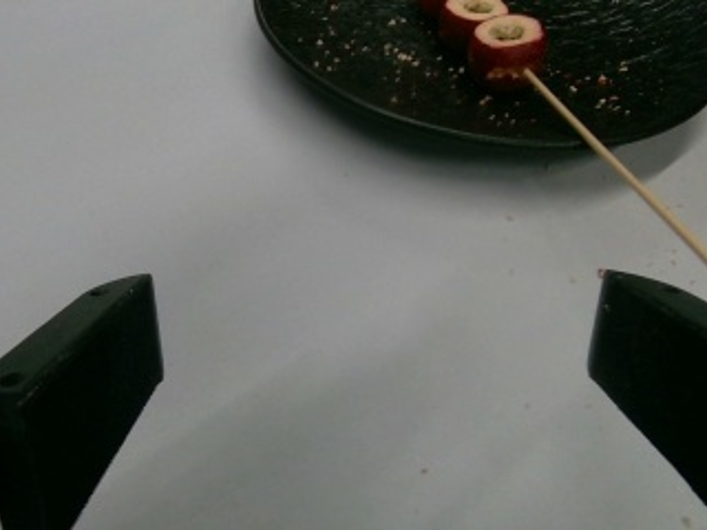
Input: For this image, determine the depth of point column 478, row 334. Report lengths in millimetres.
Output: That's 149 millimetres.
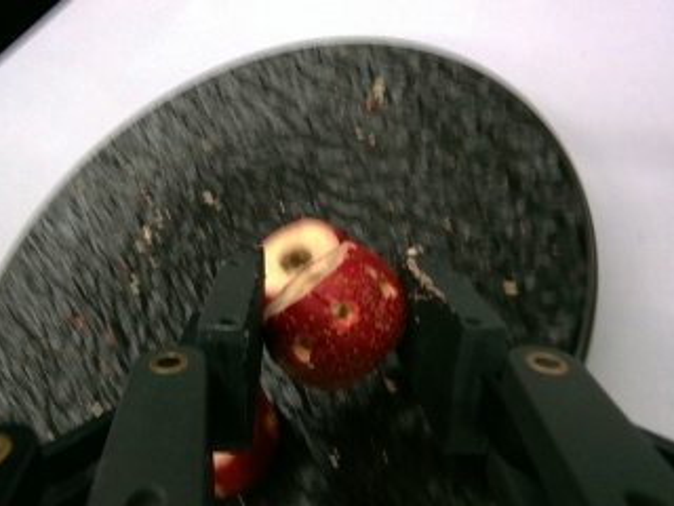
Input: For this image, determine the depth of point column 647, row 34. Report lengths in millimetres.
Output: That's 172 millimetres.
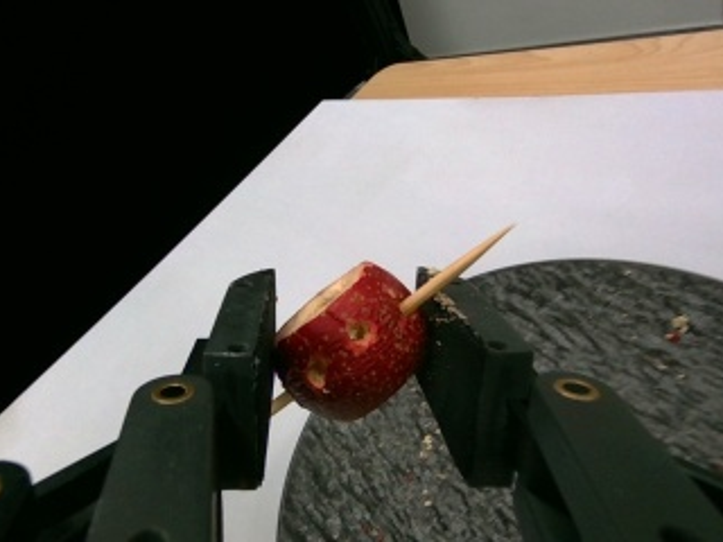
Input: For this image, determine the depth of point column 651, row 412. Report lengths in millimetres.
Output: That's 186 millimetres.
